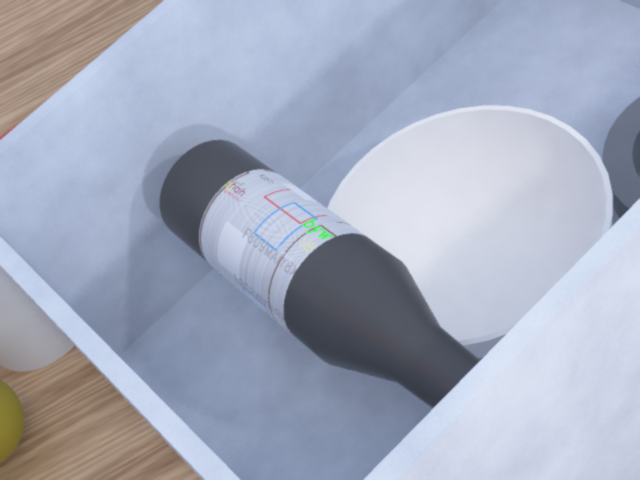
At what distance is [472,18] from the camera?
0.775m

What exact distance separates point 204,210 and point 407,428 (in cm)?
15.4

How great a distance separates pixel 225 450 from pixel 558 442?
0.745 feet

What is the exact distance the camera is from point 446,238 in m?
0.676

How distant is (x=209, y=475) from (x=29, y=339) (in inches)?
12.07

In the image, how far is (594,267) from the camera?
1.428 ft

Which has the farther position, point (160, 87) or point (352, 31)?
point (352, 31)

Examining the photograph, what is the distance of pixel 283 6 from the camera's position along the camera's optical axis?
0.668 meters

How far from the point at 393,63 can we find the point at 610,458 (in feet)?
1.048

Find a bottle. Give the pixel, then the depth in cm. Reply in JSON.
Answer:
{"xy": [310, 270], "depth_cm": 54.8}

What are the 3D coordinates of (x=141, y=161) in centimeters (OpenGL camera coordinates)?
(-9.9, 4.3, -65.5)

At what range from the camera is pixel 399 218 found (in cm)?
67.8

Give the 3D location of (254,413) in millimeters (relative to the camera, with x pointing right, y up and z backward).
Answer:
(-36, -96, -655)

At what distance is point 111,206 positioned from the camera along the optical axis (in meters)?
0.656

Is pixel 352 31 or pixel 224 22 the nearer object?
pixel 224 22

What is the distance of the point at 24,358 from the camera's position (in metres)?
0.725

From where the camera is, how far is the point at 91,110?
618 mm

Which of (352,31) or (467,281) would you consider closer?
(467,281)
